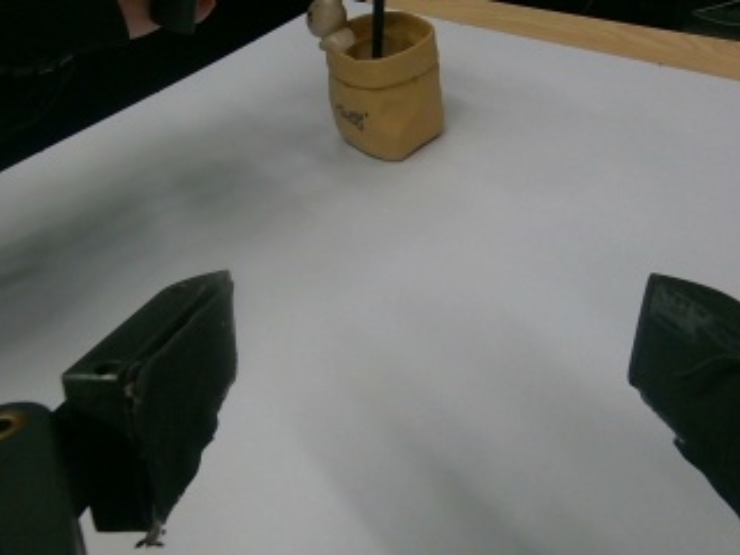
Tell me the distance from the viewpoint to the point at x=396, y=391. (in cm) Digits only.

23.7

Depth reading at the point at x=79, y=431? (in cm) Digits only.

6.5

Straight-line distance, the point at x=49, y=181 to the point at x=470, y=408? (in cm) Digits only.

42.0

In this picture, how far from the camera is the point at x=144, y=371? (in cm) Digits only.

6.5

Along the viewing direction, how far away is the point at x=260, y=530? (in cm) Digits only.

20.8

